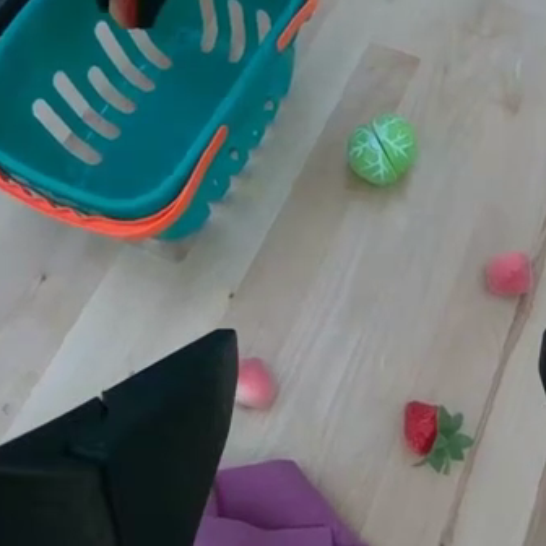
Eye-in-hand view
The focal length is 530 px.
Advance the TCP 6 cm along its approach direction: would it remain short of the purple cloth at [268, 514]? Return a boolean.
True
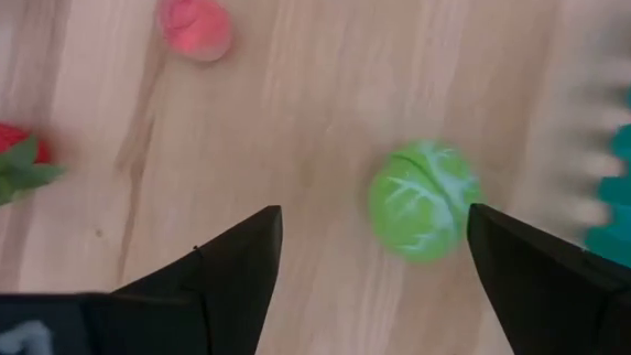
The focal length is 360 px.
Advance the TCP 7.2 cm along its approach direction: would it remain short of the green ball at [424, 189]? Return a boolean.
False
